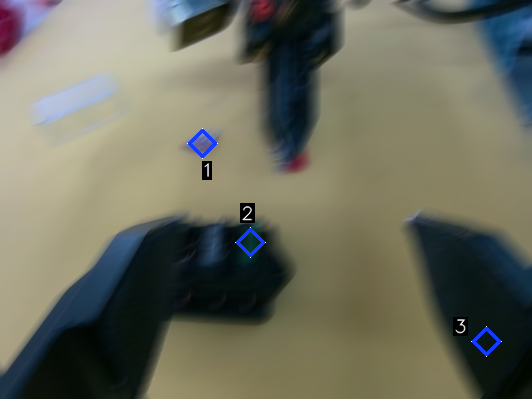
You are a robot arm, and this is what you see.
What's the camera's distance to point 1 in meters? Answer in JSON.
{"value_m": 0.25}
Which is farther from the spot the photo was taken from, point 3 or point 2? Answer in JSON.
{"value": "point 2"}
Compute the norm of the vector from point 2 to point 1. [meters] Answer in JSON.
{"value_m": 0.11}
